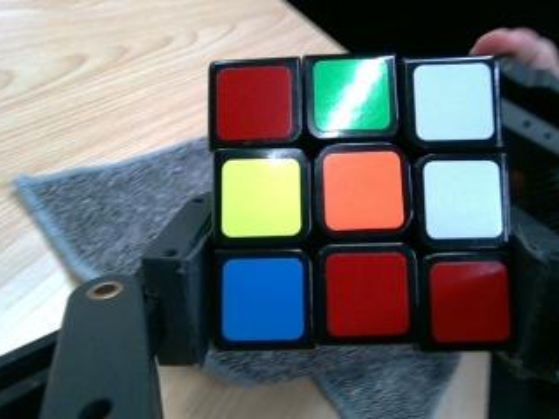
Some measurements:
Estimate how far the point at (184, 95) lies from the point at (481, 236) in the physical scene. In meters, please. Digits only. 0.256
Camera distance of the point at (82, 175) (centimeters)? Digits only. 20.4
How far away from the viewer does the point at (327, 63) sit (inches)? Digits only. 3.2
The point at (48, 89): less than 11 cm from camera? no
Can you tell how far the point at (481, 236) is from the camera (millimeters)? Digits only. 76
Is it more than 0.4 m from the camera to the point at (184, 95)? no
